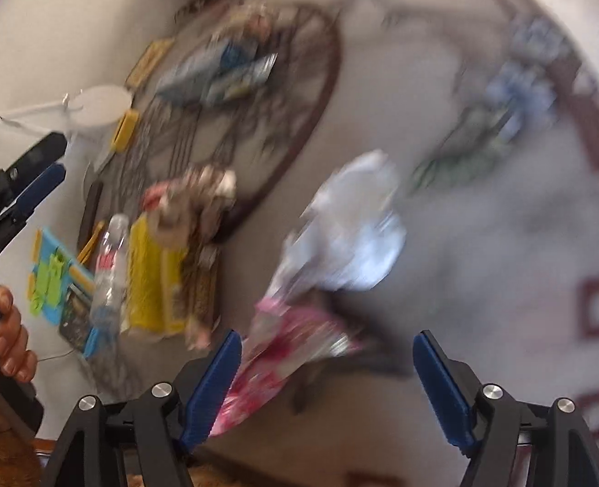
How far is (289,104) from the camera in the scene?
0.793 feet

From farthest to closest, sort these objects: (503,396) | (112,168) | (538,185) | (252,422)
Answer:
(112,168), (252,422), (538,185), (503,396)

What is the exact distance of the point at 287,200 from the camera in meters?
0.219

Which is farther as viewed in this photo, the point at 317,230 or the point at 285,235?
the point at 285,235

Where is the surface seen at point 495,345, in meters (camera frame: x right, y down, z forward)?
(0.112, 0.057, 0.125)

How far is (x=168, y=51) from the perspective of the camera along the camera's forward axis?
506 millimetres

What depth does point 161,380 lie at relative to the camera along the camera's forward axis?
272 millimetres

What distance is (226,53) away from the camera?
0.856 ft

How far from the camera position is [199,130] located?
311 millimetres

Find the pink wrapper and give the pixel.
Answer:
(280, 357)

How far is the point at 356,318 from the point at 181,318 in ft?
0.544

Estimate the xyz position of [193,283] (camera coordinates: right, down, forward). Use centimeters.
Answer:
(-9.2, 3.3, 22.9)

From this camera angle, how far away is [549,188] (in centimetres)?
12.1

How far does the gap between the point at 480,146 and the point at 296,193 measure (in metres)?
0.139

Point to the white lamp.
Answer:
(97, 105)

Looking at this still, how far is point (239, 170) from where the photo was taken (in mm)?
256

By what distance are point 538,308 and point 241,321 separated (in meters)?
0.215

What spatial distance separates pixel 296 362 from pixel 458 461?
0.128 meters

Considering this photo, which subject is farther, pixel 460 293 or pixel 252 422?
pixel 252 422

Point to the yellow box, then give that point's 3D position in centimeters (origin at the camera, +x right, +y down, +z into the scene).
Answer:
[151,275], at (-14.6, 2.9, 24.8)
